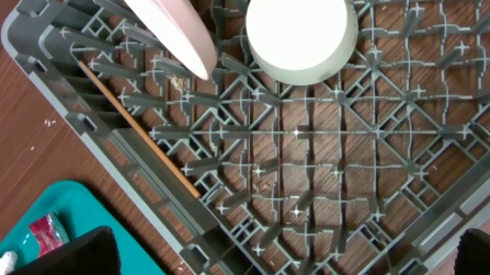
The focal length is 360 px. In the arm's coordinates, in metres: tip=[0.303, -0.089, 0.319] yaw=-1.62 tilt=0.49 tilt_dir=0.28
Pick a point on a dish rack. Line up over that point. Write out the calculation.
Dish rack: at (346, 169)
Going straight down, the gripper lands at: (334, 156)
Error right in the picture ≈ 0.015 m
Error up in the picture ≈ -0.015 m
Picture right, in the arm's axes = (cos(yaw), sin(yaw)) = (cos(-1.62), sin(-1.62)) = (-0.049, -0.999)
Picture up, in the arm's axes = (-sin(yaw), cos(yaw)) = (0.999, -0.049)
Move = error right × picture right + error up × picture up = 0.015 × (-0.049, -0.999) + (-0.015) × (0.999, -0.049) = (-0.016, -0.014) m
Target = tip + move = (0.303, -0.089) + (-0.016, -0.014) = (0.287, -0.103) m
Length of the move = √((-0.016)² + (-0.014)²) = 0.021 m
Lined up before the move (within 0.02 m)? 0.021 ≥ 0.02, so no
